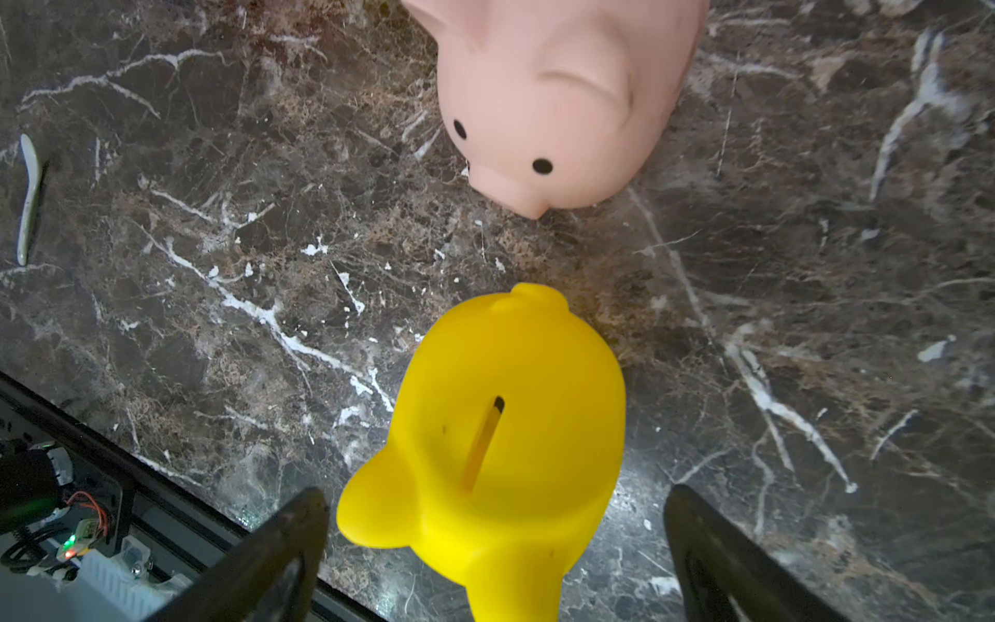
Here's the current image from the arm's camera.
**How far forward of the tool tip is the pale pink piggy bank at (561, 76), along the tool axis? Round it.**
In the gripper's forward direction, the gap from the tips to the pale pink piggy bank measures 0.06m.

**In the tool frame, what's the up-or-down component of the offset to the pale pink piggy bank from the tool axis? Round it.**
In the end effector frame, the vertical misalignment between the approach axis and the pale pink piggy bank is 0.10m up.

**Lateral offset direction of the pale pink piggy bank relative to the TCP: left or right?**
Horizontally, the pale pink piggy bank is offset from the gripper to the right.

